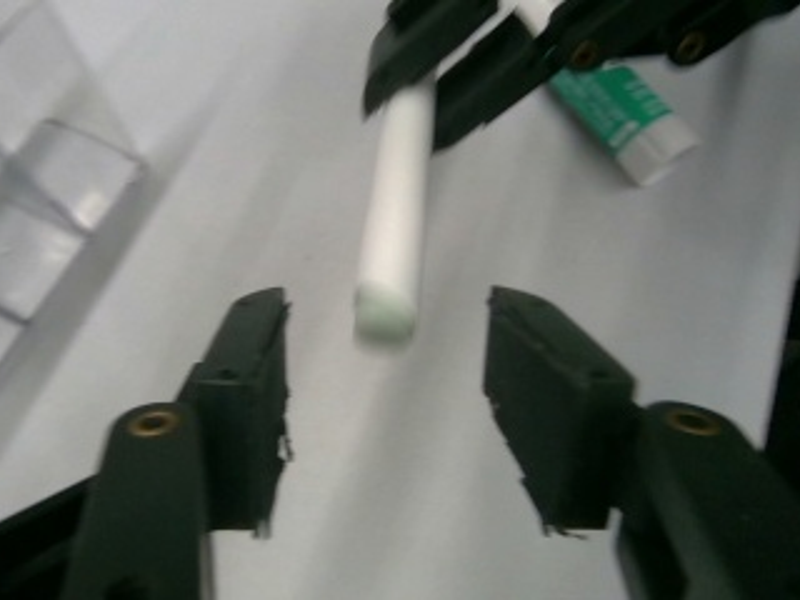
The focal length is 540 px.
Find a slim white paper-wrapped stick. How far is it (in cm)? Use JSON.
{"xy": [391, 258], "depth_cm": 11.0}
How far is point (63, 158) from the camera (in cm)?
23.4
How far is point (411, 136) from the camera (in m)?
0.128
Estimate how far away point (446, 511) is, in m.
0.181
